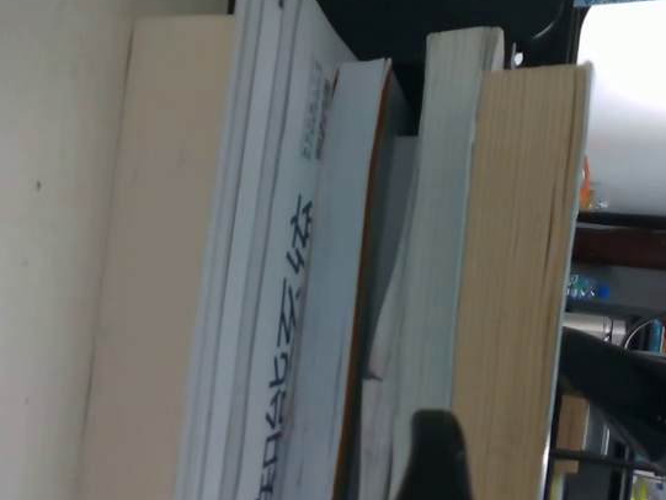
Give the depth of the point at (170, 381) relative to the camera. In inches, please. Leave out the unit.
7.1

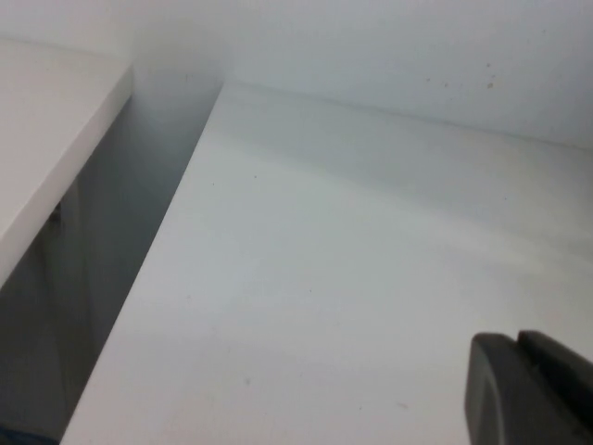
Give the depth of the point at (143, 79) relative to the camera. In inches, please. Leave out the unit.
20.0

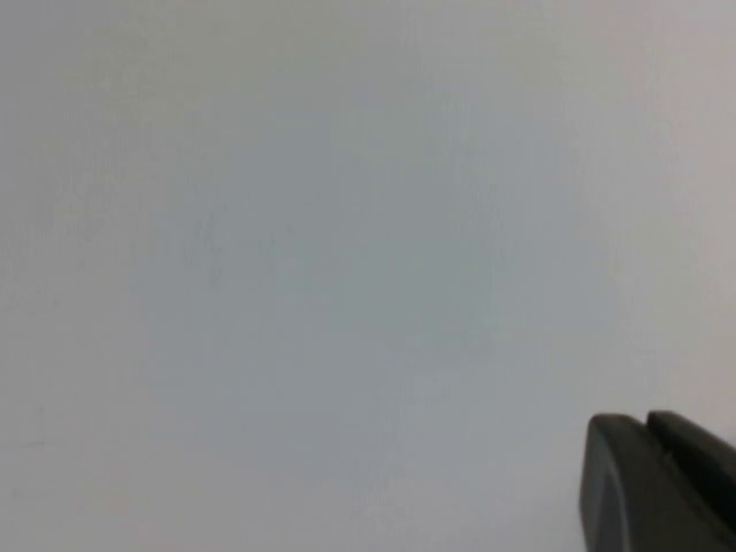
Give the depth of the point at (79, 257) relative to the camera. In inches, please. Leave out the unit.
12.3

